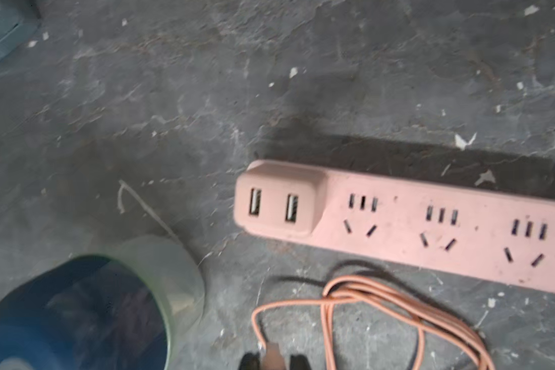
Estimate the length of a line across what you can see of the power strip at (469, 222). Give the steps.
Actual size ≈ 4.5 cm
Edge pixels: (460, 274), (476, 189)
Size in the image = √((476 − 460)² + (274 − 189)²) = 86 px
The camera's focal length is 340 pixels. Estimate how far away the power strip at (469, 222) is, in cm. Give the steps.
Depth = focal length × actual size ÷ size in the image = 340 × 4.5 ÷ 86 = 17.8 cm
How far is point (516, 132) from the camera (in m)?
0.20
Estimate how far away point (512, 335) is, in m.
0.21
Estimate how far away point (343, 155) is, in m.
0.22
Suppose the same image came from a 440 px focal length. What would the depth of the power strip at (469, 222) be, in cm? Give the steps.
Depth = focal length × actual size ÷ size in the image = 440 × 4.5 ÷ 86 = 23.0 cm
